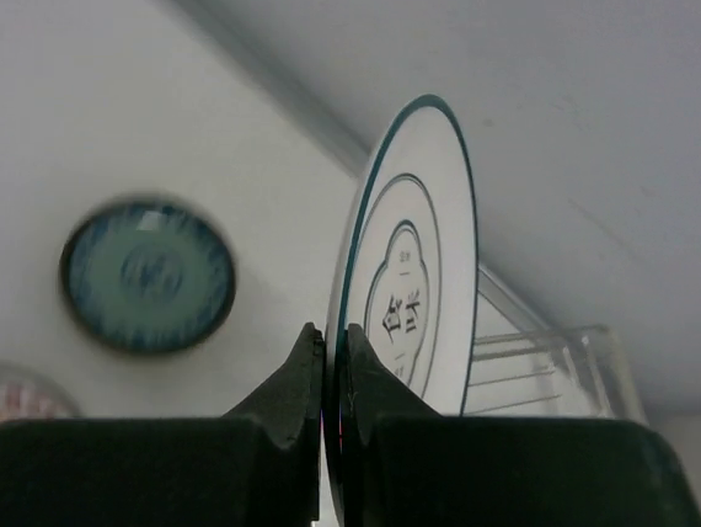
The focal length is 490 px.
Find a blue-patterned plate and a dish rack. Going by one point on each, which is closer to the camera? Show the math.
Blue-patterned plate: at (148, 270), depth ≈ 43.0 cm
Dish rack: at (568, 372), depth ≈ 67.3 cm
Comparison: 43.0 < 67.3
Closer to the camera: blue-patterned plate
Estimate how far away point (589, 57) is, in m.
0.438
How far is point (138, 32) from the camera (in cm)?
52.6
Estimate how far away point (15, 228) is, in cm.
41.4
